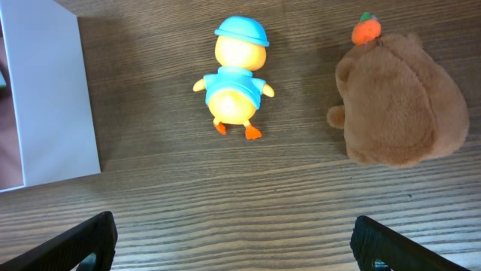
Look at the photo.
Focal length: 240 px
How far ahead of your fingertips is the duck, counting only the way the gripper faces? Measure in mm. Leave out the unit.
143
Operator question: how far should I jog the arm left/right and up/down to center on the brown plush toy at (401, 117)? Measure in mm. Leave out the unit. Use signs: + is right and down.
116, -11
To center the duck on the gripper's axis, what sideways and vertical motion is required? Measure in mm. Leave out the unit. Positive means right and down.
-3, -17
Q: how far are the fingertips from the blue hat? Measure in mm. Leave out the unit.
185
Moving forward 220 mm along where it's aimed, does the hand stay short of the brown plush toy? Answer yes or no.
No
